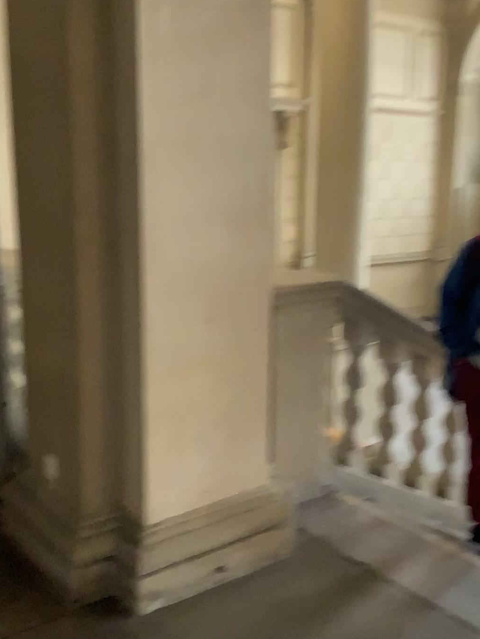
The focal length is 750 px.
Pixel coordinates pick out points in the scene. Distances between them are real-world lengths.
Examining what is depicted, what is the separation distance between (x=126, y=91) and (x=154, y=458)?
1.24 m

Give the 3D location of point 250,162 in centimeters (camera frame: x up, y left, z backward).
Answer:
(56, -4, -263)

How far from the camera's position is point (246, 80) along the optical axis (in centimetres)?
257

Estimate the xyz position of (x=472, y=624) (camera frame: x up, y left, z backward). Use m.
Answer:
(-1.01, -0.77, -2.48)

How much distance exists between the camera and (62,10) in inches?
93.4

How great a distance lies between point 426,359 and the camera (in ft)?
13.1

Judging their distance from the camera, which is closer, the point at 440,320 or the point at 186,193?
the point at 186,193

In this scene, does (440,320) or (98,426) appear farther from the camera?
(440,320)

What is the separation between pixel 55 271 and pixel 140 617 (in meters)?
1.21

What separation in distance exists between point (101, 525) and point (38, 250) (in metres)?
1.01

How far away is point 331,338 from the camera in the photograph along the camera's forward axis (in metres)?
3.45

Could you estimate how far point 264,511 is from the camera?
9.42 feet

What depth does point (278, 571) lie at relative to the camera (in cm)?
282

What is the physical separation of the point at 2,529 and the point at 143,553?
81 centimetres

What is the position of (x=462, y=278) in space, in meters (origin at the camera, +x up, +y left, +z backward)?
(0.18, -0.94, -3.17)

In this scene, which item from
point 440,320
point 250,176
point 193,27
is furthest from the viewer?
point 440,320

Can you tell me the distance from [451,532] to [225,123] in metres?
1.93

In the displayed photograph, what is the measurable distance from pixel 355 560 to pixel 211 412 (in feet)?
2.73

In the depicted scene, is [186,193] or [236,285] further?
[236,285]

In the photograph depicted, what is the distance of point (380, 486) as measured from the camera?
12.2 ft

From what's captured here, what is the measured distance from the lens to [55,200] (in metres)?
2.55

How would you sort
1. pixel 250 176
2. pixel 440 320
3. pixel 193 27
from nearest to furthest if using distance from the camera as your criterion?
pixel 193 27, pixel 250 176, pixel 440 320

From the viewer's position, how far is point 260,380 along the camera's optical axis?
2.83 metres
